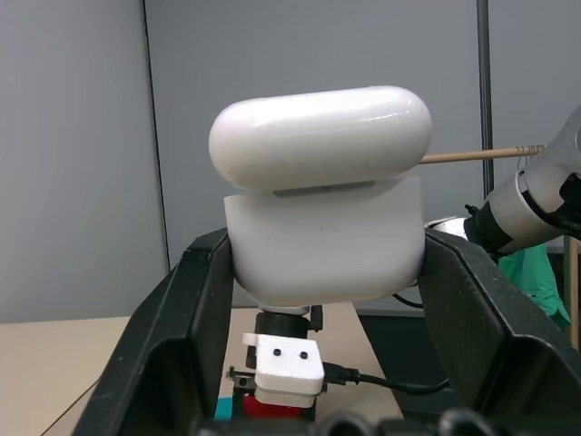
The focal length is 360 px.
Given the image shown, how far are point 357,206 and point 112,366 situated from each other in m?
0.061

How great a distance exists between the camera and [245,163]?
0.251ft

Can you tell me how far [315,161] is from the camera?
77 millimetres

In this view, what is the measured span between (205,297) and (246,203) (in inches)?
1.15

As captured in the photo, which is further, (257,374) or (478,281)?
(257,374)

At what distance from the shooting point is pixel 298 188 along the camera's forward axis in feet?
0.277

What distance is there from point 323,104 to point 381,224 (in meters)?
0.033

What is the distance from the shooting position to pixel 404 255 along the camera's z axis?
0.290ft

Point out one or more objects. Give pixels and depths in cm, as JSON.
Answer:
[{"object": "white case", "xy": [323, 232], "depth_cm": 8.8}]

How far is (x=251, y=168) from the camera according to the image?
77mm

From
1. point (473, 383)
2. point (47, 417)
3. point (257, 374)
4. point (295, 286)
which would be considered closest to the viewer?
point (473, 383)

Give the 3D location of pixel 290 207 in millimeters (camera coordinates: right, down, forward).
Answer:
(0, -3, 88)

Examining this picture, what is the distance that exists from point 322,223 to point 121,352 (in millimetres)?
51

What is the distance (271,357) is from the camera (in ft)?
0.795

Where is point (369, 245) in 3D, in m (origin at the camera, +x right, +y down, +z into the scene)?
(0.019, 0.006, 0.088)

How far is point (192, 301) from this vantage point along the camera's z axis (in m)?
0.065

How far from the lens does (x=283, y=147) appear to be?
76 mm

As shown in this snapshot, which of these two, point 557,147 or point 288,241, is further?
point 557,147
